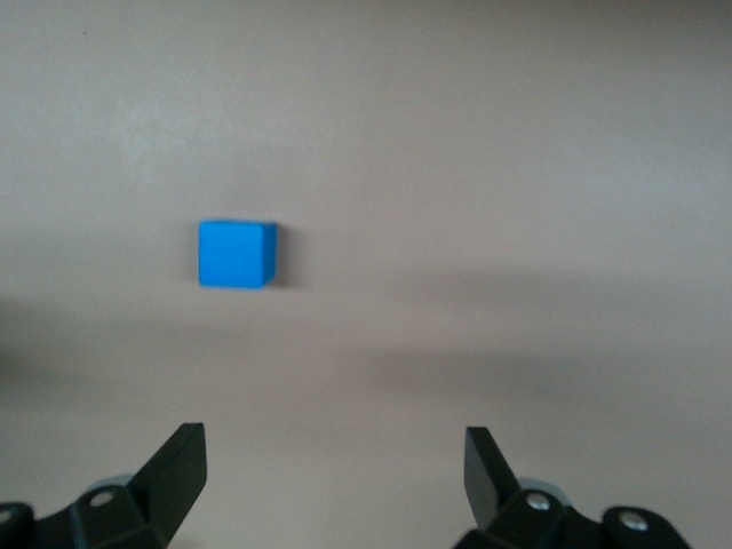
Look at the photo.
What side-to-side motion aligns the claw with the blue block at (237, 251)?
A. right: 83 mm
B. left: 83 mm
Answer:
B. left: 83 mm
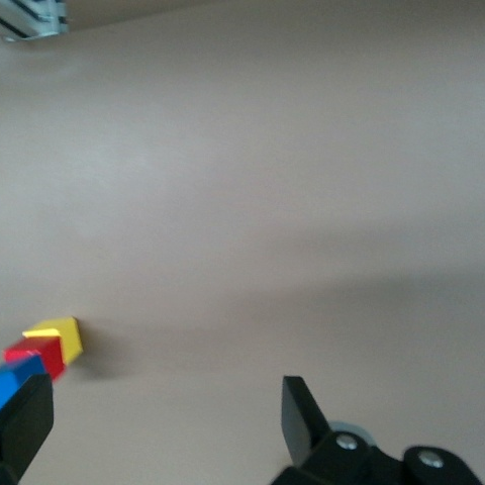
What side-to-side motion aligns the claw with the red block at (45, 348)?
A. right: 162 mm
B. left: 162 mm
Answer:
B. left: 162 mm
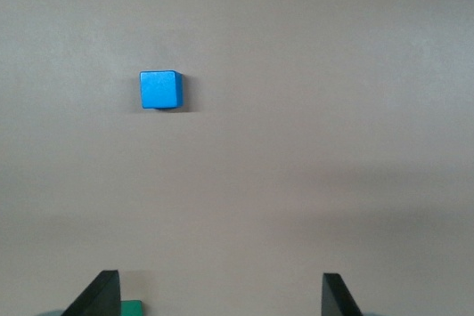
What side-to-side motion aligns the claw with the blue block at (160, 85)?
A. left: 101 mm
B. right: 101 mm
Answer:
A. left: 101 mm
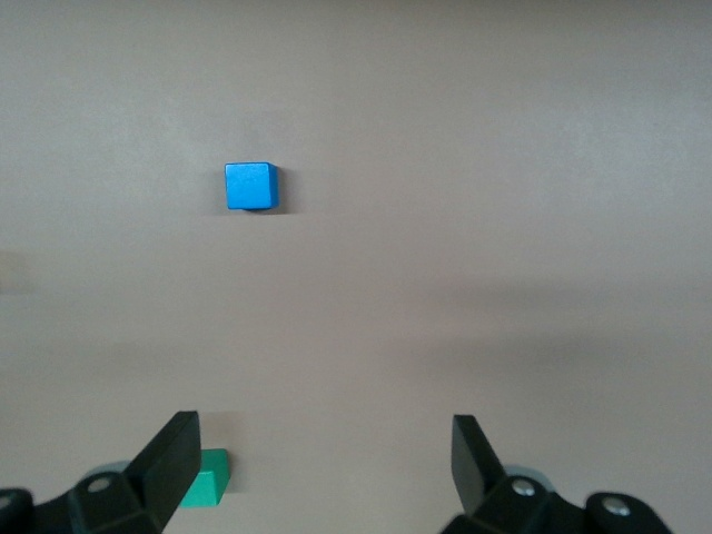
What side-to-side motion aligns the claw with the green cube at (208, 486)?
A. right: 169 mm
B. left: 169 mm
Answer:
B. left: 169 mm
